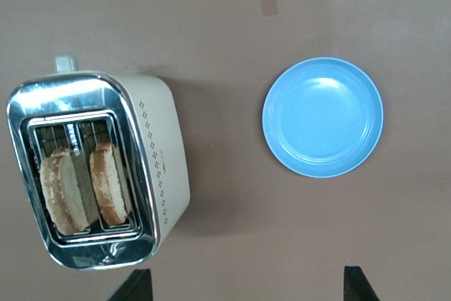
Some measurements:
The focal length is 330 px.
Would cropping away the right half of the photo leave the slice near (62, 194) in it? Yes
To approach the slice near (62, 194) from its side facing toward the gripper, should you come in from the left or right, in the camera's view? Right
